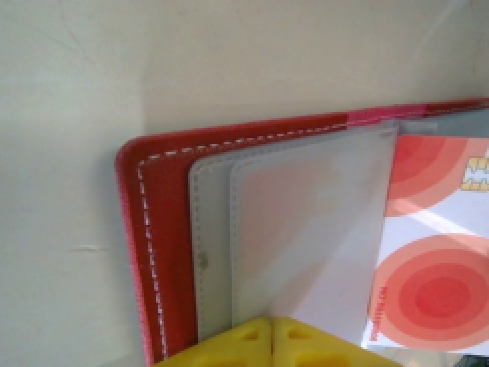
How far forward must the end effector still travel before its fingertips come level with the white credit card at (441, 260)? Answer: 0.029 m.
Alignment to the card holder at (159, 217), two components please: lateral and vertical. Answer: 0.021 m left and 0.044 m up.
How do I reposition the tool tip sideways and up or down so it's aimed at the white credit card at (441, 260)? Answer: 0.058 m right and 0.005 m up.
